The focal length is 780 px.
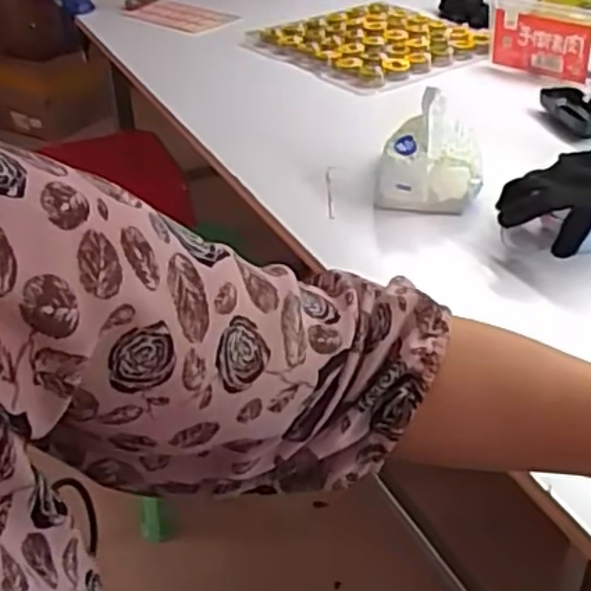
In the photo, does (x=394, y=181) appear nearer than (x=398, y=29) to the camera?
Yes

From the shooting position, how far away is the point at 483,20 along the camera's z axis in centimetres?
123.3

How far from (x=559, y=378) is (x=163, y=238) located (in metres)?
0.197

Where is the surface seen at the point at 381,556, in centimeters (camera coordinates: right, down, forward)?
(14.5, 44.1, 133.1)

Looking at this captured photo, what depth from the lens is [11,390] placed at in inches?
9.44

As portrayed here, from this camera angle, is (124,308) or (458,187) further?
(458,187)

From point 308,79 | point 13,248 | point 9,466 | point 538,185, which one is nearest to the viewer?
point 13,248

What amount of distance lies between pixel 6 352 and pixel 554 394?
0.244 meters

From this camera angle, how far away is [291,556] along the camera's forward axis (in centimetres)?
136.1

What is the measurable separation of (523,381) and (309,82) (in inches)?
32.75

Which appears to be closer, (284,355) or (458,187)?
(284,355)

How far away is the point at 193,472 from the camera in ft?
1.168

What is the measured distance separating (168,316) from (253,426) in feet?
0.244

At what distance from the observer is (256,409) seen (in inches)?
12.61

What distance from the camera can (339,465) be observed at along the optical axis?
0.375 metres

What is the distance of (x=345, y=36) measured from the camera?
1.174 m

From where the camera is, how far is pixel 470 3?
4.129ft

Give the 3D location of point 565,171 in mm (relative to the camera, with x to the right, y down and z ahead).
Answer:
(251, -115, 721)

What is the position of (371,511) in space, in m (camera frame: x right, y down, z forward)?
(0.135, 0.381, 1.394)

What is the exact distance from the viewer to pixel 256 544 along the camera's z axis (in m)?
1.378

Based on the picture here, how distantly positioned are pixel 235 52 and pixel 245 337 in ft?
3.258

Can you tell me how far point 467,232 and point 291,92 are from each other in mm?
492

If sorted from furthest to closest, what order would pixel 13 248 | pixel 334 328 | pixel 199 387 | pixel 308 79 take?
pixel 308 79
pixel 334 328
pixel 199 387
pixel 13 248
